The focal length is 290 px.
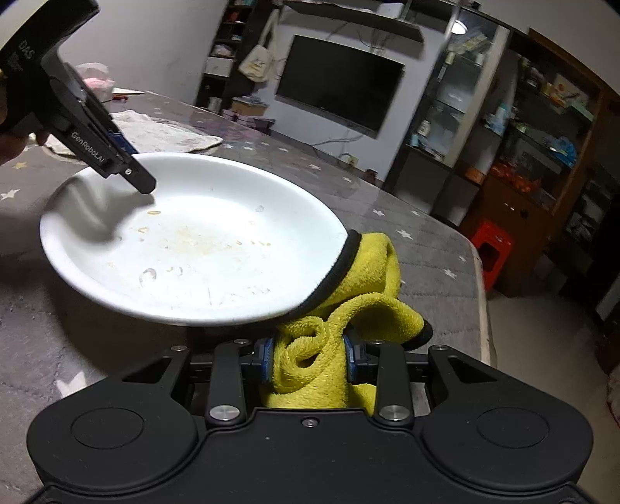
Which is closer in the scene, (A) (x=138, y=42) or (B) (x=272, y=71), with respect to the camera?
(A) (x=138, y=42)

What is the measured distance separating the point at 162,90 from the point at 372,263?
9.034ft

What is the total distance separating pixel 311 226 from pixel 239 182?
83 millimetres

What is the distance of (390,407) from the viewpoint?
5.7 cm

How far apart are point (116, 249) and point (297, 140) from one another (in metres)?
2.571

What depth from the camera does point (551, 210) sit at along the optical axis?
5.586 feet

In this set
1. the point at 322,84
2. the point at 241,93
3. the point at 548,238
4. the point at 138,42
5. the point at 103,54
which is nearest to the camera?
the point at 103,54

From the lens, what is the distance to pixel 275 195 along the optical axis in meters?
0.232

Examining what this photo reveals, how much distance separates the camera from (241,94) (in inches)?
96.80

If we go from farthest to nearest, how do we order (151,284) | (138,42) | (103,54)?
(138,42) > (103,54) > (151,284)

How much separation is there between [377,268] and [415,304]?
0.146 m

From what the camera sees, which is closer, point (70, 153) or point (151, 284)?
point (151, 284)

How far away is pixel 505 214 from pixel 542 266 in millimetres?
1779

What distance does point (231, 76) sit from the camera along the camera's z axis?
2231 millimetres

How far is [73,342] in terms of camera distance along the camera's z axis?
111 millimetres

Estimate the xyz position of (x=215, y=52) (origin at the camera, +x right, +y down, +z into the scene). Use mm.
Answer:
(-913, -1975, 2176)

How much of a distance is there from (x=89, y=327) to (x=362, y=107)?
95.16 inches

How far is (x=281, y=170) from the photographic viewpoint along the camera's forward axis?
1.466ft

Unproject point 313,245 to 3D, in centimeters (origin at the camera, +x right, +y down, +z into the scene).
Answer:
(0.2, -0.8, 19.7)

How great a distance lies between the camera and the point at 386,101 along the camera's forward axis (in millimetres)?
2012

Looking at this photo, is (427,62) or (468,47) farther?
(427,62)

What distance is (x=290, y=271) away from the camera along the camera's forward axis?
19.1 cm

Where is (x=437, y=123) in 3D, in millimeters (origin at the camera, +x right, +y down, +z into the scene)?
(842, -883, 1637)
